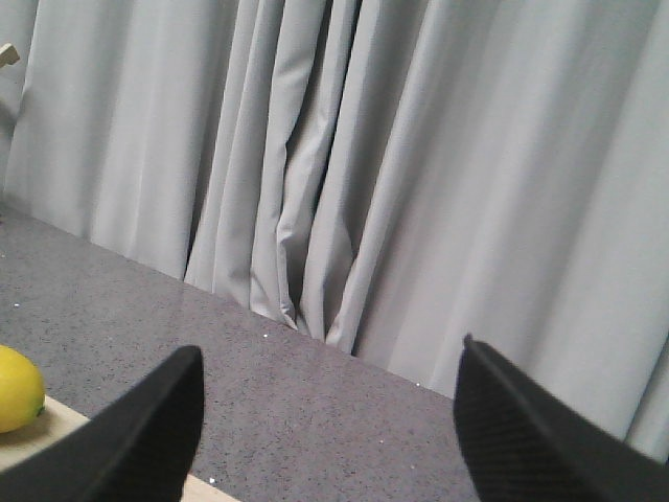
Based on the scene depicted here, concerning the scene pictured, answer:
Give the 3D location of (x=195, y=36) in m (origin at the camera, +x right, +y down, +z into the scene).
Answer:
(-0.198, -0.283, 0.716)

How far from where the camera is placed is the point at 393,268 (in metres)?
0.704

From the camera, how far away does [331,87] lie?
25.30 inches

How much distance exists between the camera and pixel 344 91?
2.103 ft

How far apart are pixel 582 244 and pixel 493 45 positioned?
0.850 feet

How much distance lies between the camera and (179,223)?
783 millimetres

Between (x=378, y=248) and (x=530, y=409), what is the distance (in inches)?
23.34

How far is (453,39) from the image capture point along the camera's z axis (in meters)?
0.617

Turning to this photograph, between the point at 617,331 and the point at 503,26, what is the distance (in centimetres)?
37.7

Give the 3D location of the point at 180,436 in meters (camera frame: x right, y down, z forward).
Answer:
(-0.029, 0.036, 0.094)

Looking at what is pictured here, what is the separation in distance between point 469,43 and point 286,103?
0.237 m

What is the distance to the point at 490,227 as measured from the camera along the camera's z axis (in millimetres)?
617

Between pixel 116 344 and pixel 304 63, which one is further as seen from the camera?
pixel 304 63

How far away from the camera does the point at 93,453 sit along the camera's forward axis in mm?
72

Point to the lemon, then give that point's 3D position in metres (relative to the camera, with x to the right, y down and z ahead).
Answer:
[16,389], at (-0.241, 0.112, 0.386)

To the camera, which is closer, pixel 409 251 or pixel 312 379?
pixel 312 379

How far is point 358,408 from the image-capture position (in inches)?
23.60
